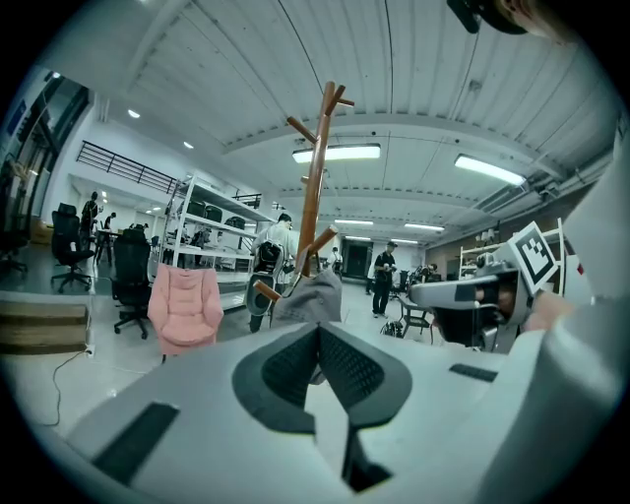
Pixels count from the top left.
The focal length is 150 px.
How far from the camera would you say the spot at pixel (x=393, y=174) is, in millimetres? 2342 millimetres
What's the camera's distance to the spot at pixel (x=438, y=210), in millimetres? 3075 millimetres
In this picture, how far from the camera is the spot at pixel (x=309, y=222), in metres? 0.297 metres
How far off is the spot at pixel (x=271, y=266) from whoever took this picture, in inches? 60.4 inches
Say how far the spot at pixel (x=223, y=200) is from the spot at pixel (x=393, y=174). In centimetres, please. 284.4 centimetres
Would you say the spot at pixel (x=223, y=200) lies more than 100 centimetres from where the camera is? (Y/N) Y
